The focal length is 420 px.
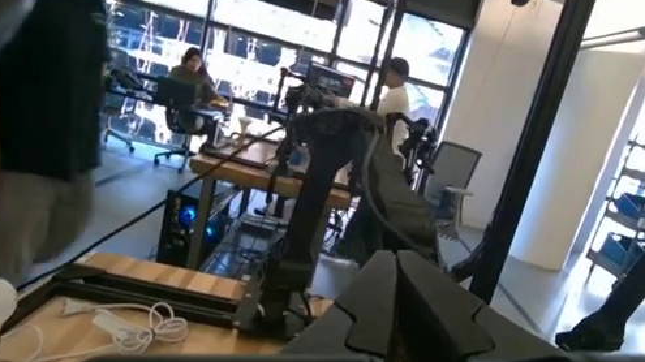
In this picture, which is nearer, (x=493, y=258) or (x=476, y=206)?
(x=493, y=258)

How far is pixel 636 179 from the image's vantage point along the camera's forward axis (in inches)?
165.56

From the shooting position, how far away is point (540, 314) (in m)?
3.23

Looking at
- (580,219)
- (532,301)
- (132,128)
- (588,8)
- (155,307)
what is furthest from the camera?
(132,128)

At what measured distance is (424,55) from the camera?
4615 millimetres

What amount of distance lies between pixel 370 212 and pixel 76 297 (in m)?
0.58

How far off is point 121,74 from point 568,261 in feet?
16.44

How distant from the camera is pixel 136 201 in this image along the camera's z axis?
368.6 centimetres

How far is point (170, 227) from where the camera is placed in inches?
103.41

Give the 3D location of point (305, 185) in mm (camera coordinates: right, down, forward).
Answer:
(-25, 8, 677)

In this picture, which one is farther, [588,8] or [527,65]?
[527,65]

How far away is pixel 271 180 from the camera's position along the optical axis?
6.489ft

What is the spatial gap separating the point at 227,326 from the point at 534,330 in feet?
9.59

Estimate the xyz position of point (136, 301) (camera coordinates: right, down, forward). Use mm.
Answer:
(-325, 212, 758)

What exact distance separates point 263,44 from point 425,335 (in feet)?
15.76

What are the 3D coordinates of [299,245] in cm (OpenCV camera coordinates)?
(-3.8, 11.0, 72.0)

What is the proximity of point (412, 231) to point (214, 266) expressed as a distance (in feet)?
7.29

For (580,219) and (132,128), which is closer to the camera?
(580,219)

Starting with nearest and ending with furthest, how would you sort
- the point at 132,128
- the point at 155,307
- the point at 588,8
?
the point at 588,8, the point at 155,307, the point at 132,128

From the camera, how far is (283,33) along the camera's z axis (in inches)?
180.04

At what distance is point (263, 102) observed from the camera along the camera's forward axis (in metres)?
4.67

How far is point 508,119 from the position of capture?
4.42 m

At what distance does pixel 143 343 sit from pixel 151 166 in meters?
4.47
